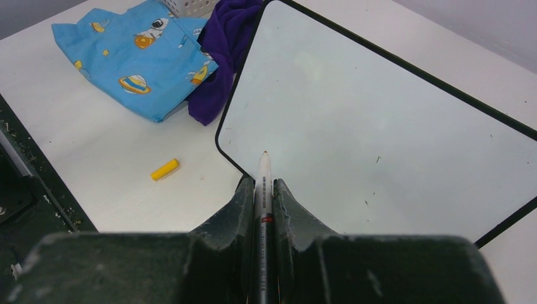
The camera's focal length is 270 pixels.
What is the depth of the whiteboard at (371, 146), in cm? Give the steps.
Physical size ~ 29.2 cm
Edges: (237, 75), (506, 218)
Size in the image = sqrt((506 - 237)**2 + (218 - 75)**2) = 305 px
Distance = focal length * physical size / size in the image = 270 * 29.2 / 305 = 25.8 cm
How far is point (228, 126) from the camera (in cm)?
36.4
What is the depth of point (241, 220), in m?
0.089
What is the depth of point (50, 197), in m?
0.373
